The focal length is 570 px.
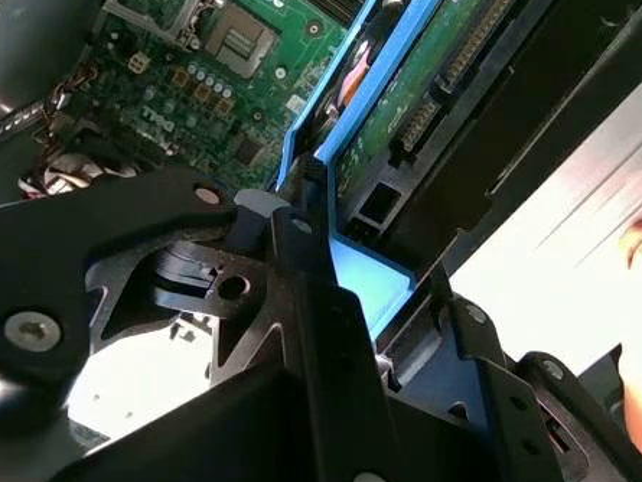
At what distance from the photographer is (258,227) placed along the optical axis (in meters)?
0.12

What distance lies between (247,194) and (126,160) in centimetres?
29.4

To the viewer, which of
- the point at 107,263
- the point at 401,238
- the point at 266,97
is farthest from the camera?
the point at 266,97

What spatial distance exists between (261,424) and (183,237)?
1.59 inches

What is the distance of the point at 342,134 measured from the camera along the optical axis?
0.16 meters

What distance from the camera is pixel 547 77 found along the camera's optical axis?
0.11 m

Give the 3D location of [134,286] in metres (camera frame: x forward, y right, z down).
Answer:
(0.106, -0.035, 0.008)

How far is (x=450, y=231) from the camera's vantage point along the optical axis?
0.13m

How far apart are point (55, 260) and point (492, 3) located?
0.301ft

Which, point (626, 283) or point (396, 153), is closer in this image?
point (396, 153)

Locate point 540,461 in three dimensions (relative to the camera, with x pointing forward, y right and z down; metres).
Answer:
(0.085, 0.033, 0.033)

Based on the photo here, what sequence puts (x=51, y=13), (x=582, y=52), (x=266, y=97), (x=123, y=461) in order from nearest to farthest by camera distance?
(x=123, y=461) → (x=582, y=52) → (x=51, y=13) → (x=266, y=97)

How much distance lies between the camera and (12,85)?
0.34 m

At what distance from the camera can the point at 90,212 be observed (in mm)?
91

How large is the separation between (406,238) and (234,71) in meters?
0.31

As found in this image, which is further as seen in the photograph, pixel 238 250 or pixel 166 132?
pixel 166 132

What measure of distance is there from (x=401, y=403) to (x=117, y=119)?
1.311 feet

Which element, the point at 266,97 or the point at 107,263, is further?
the point at 266,97

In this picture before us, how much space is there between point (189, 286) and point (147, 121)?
14.00 inches

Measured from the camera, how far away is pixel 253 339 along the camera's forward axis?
0.10 metres

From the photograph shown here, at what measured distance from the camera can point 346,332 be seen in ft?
0.29

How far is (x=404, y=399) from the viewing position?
94mm

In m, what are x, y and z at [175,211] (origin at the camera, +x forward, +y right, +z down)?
(0.101, -0.026, -0.005)
